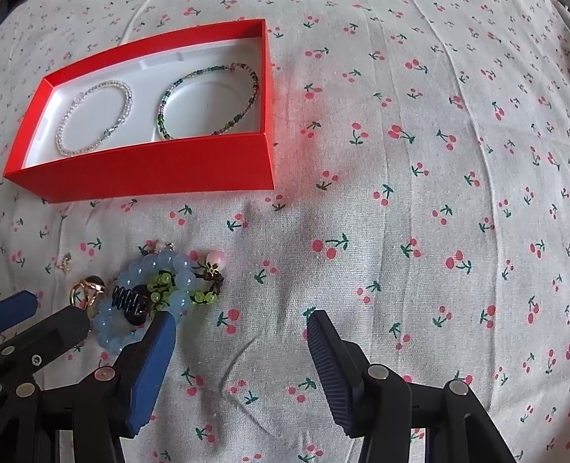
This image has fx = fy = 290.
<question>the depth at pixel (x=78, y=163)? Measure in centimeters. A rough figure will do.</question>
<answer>Estimated at 13 cm.</answer>
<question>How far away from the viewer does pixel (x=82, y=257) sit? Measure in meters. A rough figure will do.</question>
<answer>Approximately 0.16 m.</answer>
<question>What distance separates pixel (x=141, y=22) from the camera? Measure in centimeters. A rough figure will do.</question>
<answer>Roughly 21 cm.</answer>
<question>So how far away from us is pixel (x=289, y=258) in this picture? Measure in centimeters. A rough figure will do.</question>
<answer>15 cm or so.</answer>
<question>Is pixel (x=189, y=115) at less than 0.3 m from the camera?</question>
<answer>Yes</answer>
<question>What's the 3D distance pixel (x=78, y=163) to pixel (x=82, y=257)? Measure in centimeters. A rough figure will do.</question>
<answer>Roughly 7 cm in a straight line.</answer>
